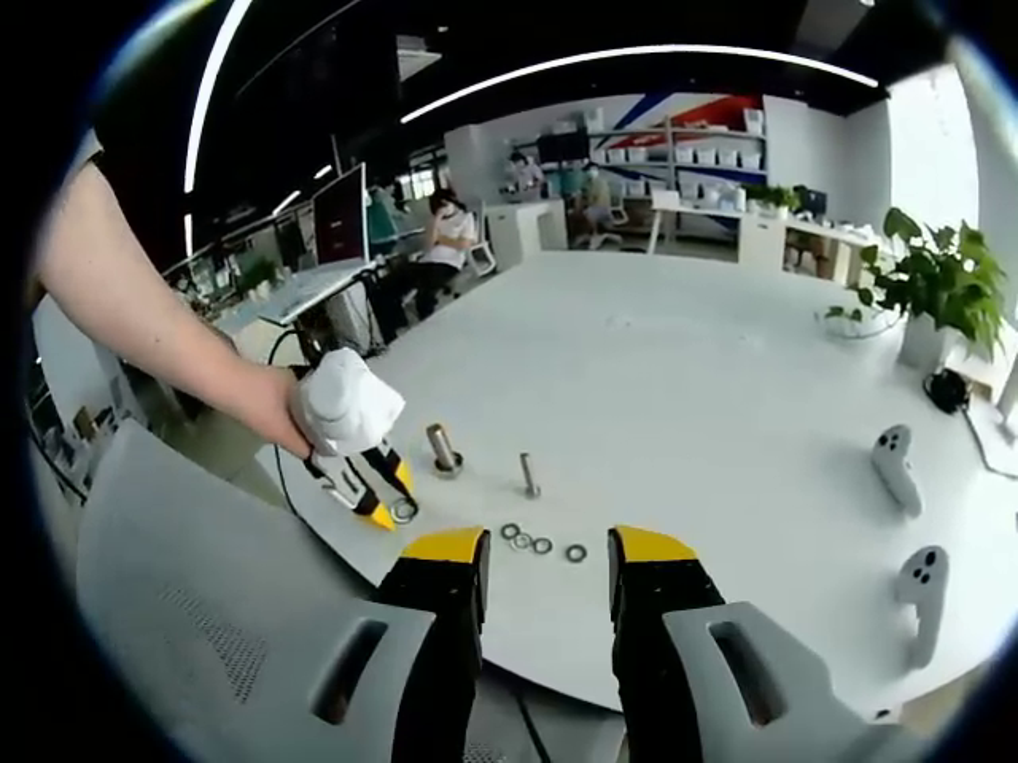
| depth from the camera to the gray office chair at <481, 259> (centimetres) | 274 |
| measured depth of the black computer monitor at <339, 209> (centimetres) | 68 |
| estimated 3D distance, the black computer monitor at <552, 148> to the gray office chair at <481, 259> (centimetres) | 229 |
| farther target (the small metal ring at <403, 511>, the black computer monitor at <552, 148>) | black computer monitor |
